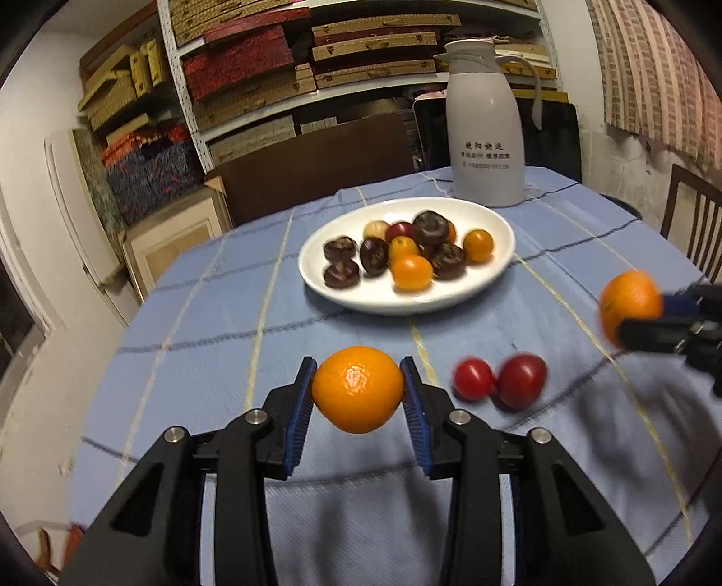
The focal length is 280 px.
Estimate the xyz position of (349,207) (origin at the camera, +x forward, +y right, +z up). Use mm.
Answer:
(527, -15, 176)

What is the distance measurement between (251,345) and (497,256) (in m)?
0.28

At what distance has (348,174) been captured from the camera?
1.08m

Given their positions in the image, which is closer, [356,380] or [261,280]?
[356,380]

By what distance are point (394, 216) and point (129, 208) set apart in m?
1.43

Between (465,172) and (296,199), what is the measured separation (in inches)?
33.24

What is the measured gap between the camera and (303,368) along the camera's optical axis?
0.11m

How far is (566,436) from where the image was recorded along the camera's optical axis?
0.13m

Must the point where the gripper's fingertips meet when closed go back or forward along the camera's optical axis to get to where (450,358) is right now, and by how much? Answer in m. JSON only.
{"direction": "forward", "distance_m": 0.080}

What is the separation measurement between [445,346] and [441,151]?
3.620ft

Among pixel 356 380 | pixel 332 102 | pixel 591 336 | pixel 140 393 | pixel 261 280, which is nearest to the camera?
pixel 356 380

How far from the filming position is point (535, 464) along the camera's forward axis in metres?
0.05

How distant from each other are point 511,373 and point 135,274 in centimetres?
149.7

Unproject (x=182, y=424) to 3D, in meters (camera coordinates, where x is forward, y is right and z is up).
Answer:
(0.206, -0.166, -0.122)

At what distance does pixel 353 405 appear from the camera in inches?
3.62

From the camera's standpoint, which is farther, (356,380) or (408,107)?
(408,107)

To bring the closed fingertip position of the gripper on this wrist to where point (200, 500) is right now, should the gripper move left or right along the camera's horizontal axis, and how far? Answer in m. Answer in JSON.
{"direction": "left", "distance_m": 0.044}

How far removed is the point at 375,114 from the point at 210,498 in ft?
4.29

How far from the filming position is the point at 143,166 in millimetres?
949

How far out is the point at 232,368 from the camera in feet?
0.83

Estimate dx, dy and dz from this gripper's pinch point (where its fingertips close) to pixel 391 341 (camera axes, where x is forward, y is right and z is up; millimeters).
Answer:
(108, 30, -4)

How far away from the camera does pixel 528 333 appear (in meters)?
0.21

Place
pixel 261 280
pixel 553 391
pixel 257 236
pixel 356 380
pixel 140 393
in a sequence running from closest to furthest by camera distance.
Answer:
pixel 356 380, pixel 553 391, pixel 140 393, pixel 261 280, pixel 257 236

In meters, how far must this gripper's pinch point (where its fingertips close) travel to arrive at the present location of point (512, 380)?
0.10

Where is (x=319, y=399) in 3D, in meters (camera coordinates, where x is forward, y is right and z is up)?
(0.097, -0.014, -0.038)

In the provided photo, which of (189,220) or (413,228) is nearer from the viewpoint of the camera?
(413,228)

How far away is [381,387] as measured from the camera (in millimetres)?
96
